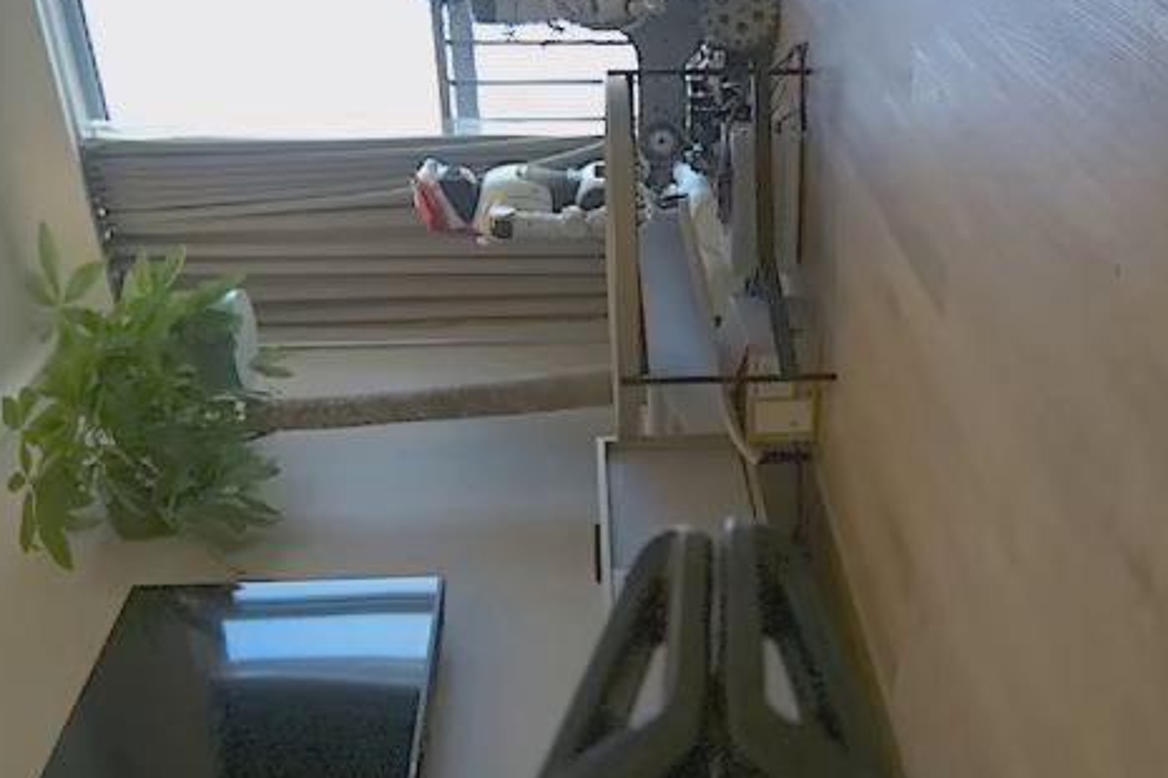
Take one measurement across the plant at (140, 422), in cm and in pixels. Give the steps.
Physical size: about 78.5 cm
Edges: (140, 254), (140, 538)
Size in the image = 538 - 254 = 284 px
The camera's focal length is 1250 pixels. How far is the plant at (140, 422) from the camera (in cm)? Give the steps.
Depth = focal length * physical size / size in the image = 1250 * 78.5 / 284 = 345.5 cm
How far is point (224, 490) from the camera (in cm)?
331.2
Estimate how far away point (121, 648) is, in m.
2.89
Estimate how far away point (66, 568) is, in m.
3.33
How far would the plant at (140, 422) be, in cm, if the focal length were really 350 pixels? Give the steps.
Depth = focal length * physical size / size in the image = 350 * 78.5 / 284 = 96.7 cm
